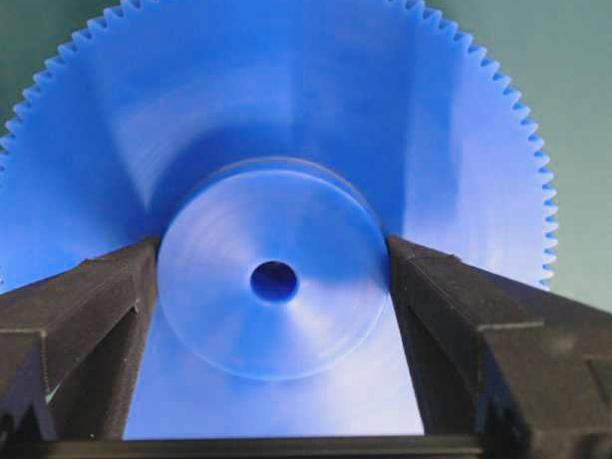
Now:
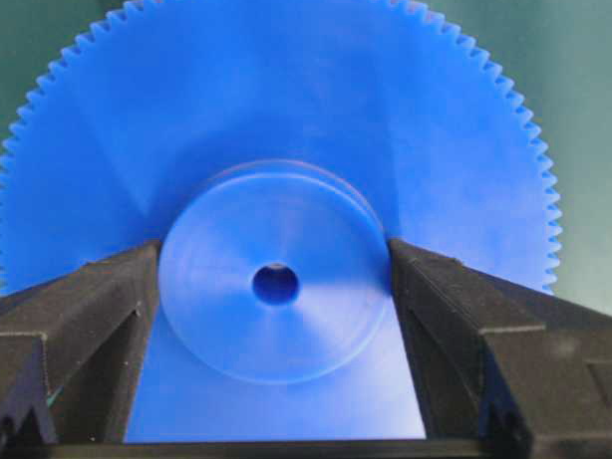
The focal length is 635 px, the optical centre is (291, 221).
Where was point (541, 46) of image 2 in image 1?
out of view
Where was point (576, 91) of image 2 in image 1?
out of view
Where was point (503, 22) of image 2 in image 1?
out of view
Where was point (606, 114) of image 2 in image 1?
out of view
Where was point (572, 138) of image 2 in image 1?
out of view
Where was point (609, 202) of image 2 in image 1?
out of view
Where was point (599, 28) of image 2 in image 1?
out of view
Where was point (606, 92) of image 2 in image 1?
out of view
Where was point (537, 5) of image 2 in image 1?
out of view
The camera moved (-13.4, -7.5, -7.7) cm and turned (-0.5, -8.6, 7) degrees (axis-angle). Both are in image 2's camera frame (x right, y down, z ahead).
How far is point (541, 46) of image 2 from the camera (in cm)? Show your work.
In image 1: out of view, so can't triangulate
Estimated depth ≈ 24.6 cm
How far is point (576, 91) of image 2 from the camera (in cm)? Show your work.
In image 1: out of view, so can't triangulate
Estimated depth ≈ 25.0 cm
